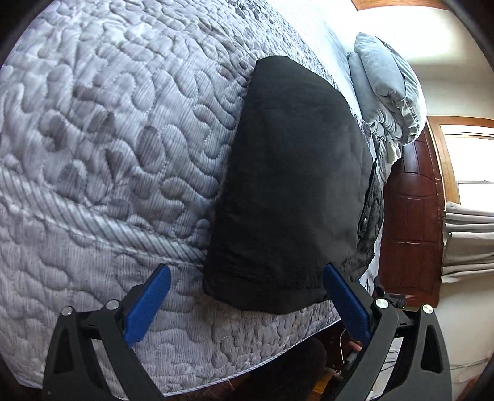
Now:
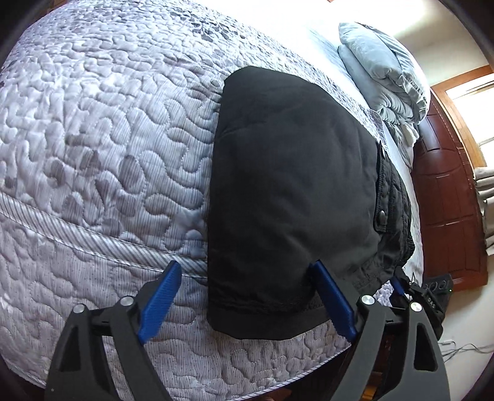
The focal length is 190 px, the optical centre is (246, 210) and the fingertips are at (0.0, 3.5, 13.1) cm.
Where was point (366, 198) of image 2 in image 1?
[357, 205]
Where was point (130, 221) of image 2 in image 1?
[143, 204]
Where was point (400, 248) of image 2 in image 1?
[367, 254]
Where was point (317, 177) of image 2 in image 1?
[329, 176]
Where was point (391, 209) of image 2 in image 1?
[370, 218]
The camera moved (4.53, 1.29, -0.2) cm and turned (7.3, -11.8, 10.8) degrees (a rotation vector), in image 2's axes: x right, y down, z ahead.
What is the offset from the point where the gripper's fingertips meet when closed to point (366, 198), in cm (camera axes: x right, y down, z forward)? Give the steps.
In image 1: (357, 205)
Lens distortion: large, but it mostly cancels out here
Corrected for the turn = (357, 205) rotated by (-7.3, 11.8, -10.8) degrees = (416, 202)
Shift in x = 416 - 366 = 50 px
Pixels from centre = 416 - 246 = 170 px
Depth = (focal length * move right - pixels from centre * move ahead) / shift = (190 * 4.53 - 170 * (-0.2)) / 50 = (860.7 - (-34)) / 50 = 894.7 / 50 = 17.9 cm
Right of the camera ~ 13.2 cm
Down from the camera ~ -1.2 cm
From the fingertips = (right, down, depth) - fingertips = (13.2, -1.2, 17.9) - (0.0, 3.5, 13.1) = (13.2, -4.7, 4.8) cm
Between the fingers? no
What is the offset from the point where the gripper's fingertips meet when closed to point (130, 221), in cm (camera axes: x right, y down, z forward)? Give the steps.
In image 1: (143, 204)
Lens distortion: too large to triangulate
Depth ~ 12.3 cm
Right of the camera ~ -8.7 cm
Down from the camera ~ 0.9 cm
From the fingertips = (right, down, depth) - fingertips = (-8.7, 0.9, 12.3) - (0.0, 3.5, 13.1) = (-8.7, -2.6, -0.8) cm
Between the fingers? no
